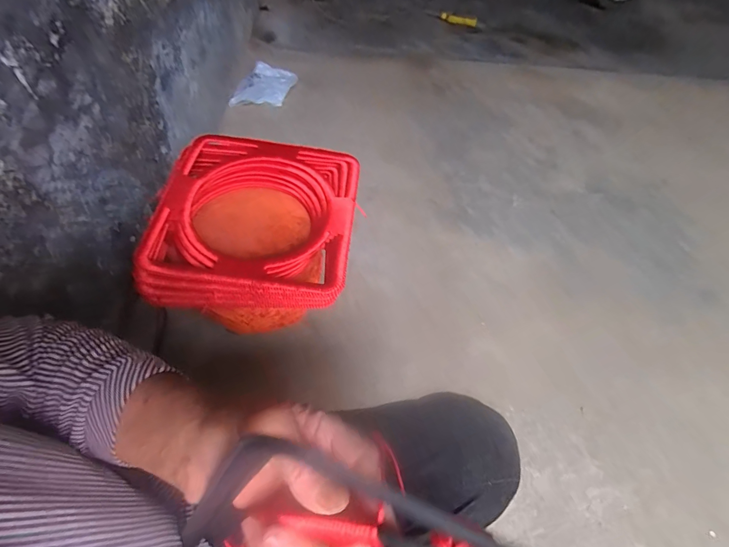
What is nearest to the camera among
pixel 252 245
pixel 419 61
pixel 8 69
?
pixel 8 69

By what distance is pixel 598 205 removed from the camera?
1178mm

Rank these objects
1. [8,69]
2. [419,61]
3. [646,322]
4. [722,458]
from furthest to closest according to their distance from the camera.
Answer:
[419,61] → [646,322] → [722,458] → [8,69]

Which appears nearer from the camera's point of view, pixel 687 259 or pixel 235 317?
pixel 235 317

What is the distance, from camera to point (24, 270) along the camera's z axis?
1.648 ft

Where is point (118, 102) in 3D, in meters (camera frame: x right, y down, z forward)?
(-0.475, -0.330, 0.718)

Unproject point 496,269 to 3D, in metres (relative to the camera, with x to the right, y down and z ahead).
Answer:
(0.373, -0.010, 1.056)

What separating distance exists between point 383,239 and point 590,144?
0.936m

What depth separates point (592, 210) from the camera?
1.164m

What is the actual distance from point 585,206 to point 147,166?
1226 millimetres

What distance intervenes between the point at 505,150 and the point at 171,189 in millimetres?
1056

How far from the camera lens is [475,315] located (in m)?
0.963

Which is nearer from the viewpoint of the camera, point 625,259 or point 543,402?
point 543,402

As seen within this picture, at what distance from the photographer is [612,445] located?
2.633 feet

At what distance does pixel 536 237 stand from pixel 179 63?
3.626 feet

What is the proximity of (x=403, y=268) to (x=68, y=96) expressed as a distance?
30.84 inches

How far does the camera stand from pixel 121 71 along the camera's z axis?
72.6 cm

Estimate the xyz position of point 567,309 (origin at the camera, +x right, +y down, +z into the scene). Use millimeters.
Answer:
(548, 96, 1007)

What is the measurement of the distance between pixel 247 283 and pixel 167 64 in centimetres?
69.1

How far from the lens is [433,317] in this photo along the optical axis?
37.52 inches

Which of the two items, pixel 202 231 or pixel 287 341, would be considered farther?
pixel 287 341

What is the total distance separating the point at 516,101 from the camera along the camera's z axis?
146.1cm

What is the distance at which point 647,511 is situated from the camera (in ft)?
2.418
